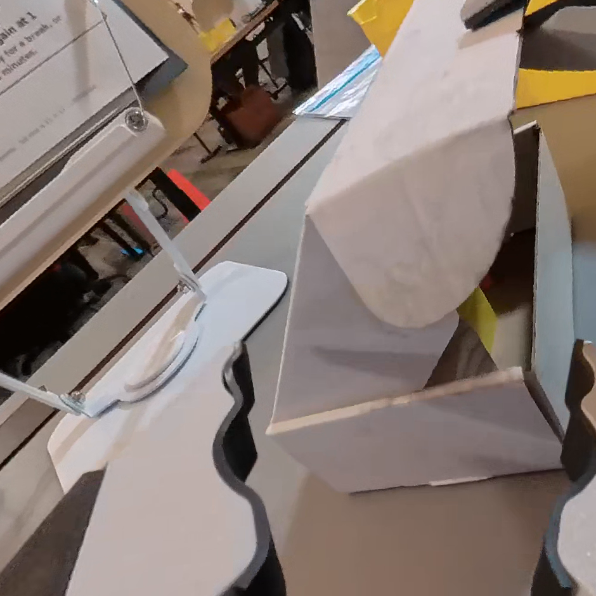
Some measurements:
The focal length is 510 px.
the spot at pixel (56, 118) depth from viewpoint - 13.5 inches
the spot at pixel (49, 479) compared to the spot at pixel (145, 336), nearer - the spot at pixel (49, 479)
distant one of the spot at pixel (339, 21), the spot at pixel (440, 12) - the spot at pixel (339, 21)
